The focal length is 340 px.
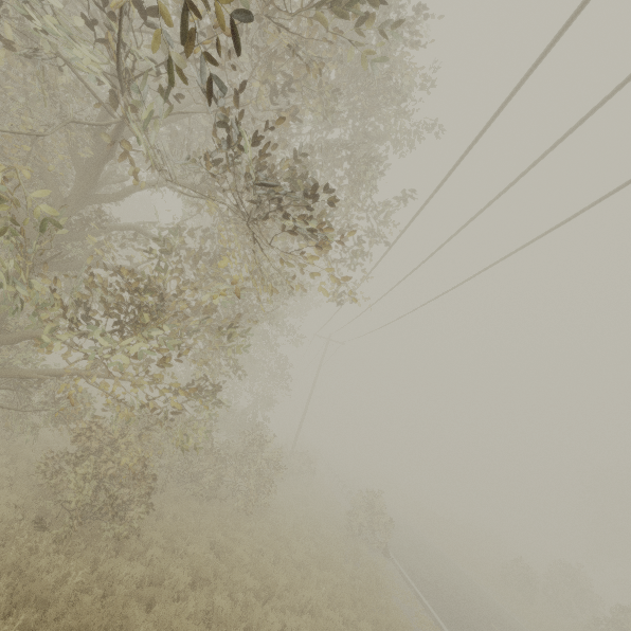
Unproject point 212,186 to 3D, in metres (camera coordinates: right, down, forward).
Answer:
(-2.21, -2.72, 7.18)

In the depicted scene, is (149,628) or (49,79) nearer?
(49,79)

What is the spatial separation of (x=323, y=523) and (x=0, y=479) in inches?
573

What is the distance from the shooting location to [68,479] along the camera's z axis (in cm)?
759

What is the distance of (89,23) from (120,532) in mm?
9941

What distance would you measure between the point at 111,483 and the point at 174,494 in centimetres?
519

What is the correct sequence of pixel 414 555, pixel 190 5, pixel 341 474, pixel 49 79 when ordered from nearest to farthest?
pixel 190 5
pixel 49 79
pixel 414 555
pixel 341 474

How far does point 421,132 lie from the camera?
32.2 feet

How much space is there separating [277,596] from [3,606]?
23.1 feet

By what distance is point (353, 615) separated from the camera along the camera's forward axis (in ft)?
33.8

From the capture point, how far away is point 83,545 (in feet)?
25.3

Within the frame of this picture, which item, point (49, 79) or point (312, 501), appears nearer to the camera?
point (49, 79)

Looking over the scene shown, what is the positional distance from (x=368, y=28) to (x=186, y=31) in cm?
241

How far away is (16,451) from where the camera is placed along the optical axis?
9.83m

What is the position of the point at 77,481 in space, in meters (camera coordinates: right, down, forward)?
(-5.45, 3.80, 7.52)

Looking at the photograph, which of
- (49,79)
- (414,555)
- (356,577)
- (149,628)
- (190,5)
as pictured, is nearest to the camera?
(190,5)

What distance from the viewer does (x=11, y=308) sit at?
4378mm

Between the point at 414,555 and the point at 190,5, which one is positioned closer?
the point at 190,5

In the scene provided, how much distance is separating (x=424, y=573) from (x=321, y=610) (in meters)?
11.5
